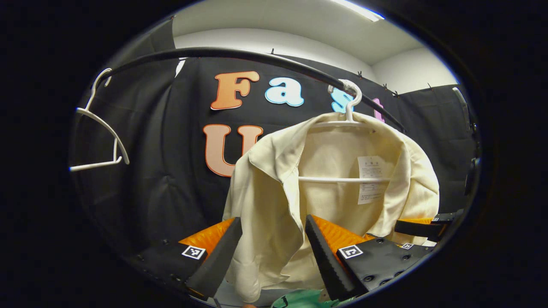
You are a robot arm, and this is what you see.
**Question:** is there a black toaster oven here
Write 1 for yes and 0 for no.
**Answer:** 0

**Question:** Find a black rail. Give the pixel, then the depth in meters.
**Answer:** (257, 58), 0.131 m

